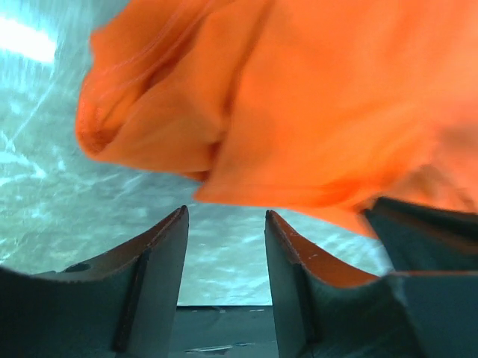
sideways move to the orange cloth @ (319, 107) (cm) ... 6 right
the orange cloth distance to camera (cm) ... 18
